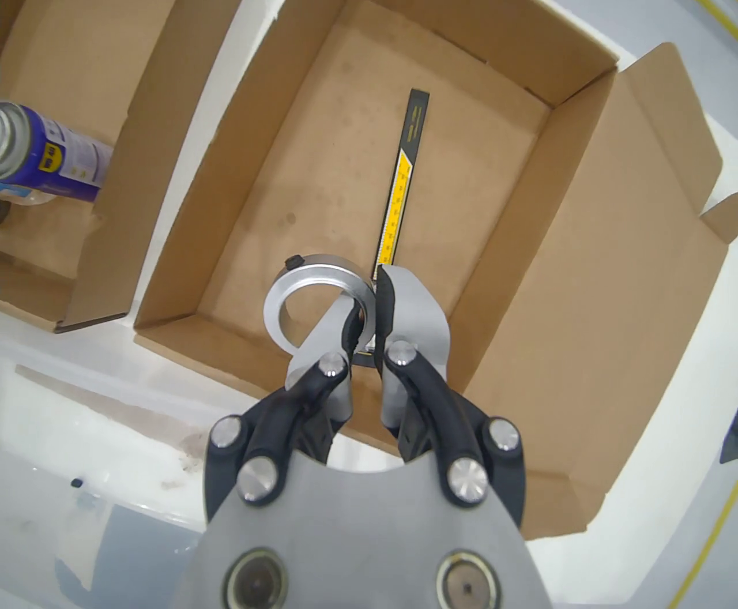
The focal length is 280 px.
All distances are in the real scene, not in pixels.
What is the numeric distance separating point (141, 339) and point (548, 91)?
36.2 cm

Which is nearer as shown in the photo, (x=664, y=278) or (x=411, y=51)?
(x=411, y=51)

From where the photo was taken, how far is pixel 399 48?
222mm

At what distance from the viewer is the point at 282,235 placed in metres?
0.230

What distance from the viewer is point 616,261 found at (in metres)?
0.216

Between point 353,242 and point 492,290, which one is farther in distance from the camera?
point 353,242

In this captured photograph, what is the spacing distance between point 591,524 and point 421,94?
1.598 ft

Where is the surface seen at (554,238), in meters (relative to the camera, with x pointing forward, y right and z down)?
(0.184, 0.127, -0.037)

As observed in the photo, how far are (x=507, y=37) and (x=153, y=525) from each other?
20.58 inches

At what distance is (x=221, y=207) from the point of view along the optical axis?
7.82 inches

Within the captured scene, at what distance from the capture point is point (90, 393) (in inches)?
8.98

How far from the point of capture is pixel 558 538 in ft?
0.944

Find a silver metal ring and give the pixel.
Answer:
(277, 312)

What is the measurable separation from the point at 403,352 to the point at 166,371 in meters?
0.239

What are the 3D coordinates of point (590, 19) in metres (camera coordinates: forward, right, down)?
(0.237, 0.217, -0.267)

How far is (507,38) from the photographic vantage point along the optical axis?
20.1 cm

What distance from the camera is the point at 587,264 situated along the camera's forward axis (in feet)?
0.661

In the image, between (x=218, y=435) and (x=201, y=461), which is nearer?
(x=218, y=435)
